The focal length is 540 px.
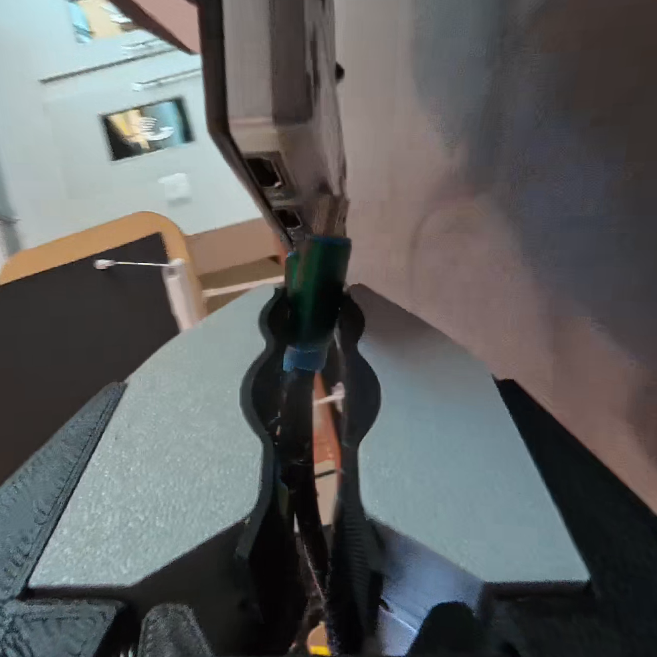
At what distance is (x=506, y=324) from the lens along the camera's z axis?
147 mm

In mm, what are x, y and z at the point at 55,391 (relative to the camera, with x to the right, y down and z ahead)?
(-297, 67, 577)

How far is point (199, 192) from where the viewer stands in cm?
484.7

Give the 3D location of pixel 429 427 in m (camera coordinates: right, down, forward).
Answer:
(0.016, 0.015, 0.085)

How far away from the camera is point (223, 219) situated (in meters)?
4.865

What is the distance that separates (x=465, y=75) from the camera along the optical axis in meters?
0.132

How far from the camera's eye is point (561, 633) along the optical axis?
0.059 m

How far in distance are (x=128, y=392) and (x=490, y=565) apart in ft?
0.205

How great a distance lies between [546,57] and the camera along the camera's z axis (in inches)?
3.82

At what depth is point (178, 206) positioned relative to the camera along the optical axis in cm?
483.3

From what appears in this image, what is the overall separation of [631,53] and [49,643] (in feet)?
0.342

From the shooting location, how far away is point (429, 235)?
0.642ft

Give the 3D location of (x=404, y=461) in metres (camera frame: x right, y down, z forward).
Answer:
(0.011, 0.019, 0.079)

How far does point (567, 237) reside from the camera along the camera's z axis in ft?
0.345
